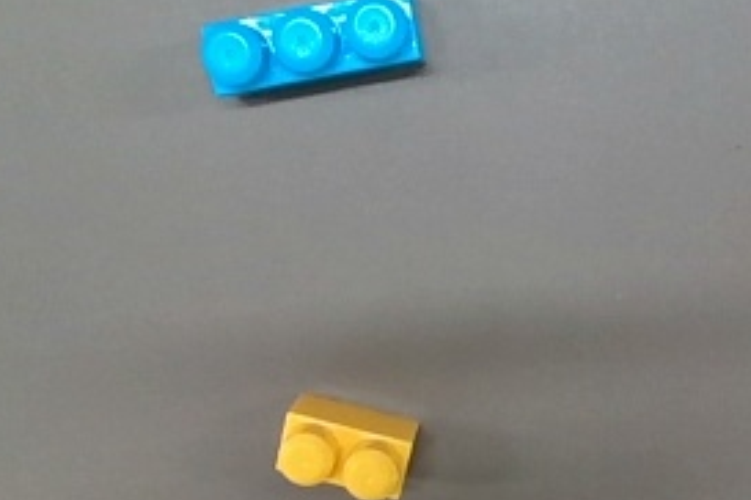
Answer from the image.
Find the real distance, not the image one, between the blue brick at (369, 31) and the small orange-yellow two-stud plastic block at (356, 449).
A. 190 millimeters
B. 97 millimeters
A
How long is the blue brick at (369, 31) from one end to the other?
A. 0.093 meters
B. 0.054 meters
A
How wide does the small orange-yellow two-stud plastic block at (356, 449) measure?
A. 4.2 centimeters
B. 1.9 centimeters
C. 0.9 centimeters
A
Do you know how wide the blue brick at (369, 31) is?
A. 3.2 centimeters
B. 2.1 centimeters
A
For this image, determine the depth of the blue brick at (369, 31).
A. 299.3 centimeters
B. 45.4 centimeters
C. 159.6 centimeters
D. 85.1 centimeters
B
